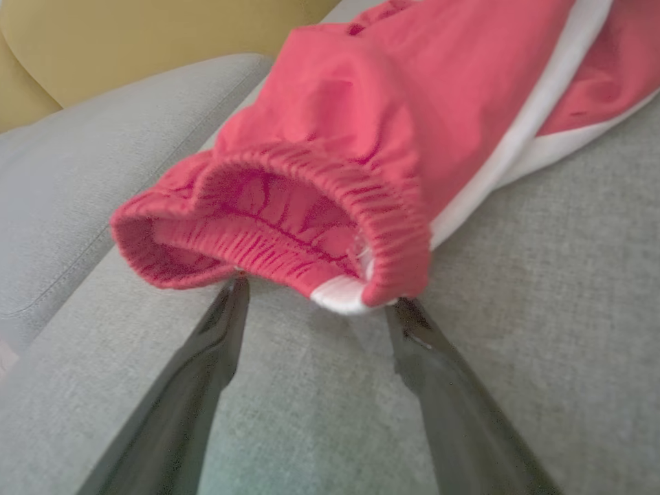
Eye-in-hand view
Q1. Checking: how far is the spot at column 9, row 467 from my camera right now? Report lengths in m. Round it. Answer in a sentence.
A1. The camera is 0.13 m from the spot at column 9, row 467.

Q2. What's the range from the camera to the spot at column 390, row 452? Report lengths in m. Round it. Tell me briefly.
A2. Around 0.08 m.

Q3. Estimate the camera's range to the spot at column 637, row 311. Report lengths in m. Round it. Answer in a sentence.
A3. I'd estimate 0.08 m.

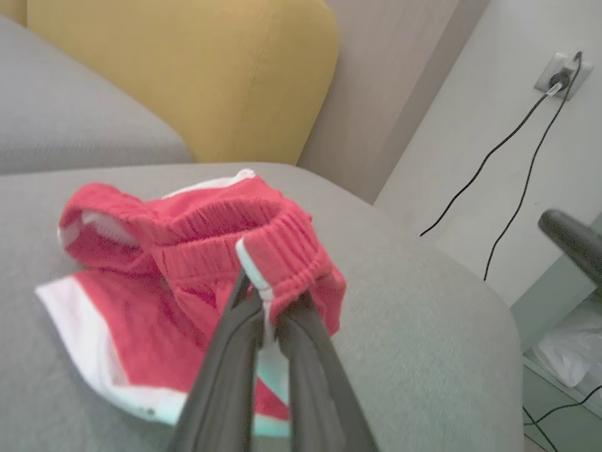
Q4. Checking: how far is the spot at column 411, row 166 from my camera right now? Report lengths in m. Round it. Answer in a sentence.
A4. The camera is 0.97 m from the spot at column 411, row 166.

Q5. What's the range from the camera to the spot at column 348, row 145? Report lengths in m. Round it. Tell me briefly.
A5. Around 0.82 m.

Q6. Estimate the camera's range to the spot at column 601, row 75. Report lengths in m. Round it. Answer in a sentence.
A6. I'd estimate 0.73 m.

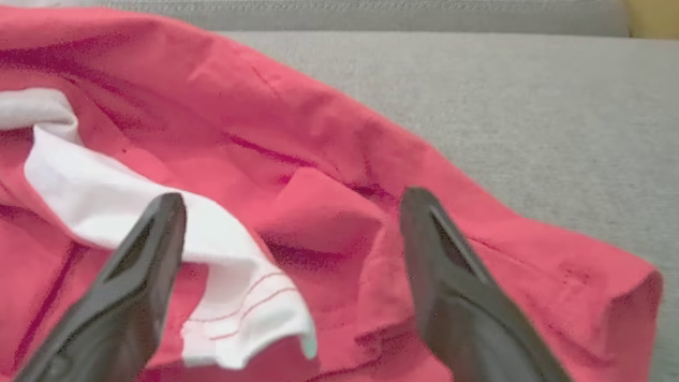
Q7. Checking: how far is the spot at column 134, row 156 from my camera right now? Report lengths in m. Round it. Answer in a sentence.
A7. The camera is 0.19 m from the spot at column 134, row 156.

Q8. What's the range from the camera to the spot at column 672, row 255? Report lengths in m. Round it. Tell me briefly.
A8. Around 0.19 m.

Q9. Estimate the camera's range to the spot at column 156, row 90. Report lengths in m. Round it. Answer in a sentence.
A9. I'd estimate 0.19 m.

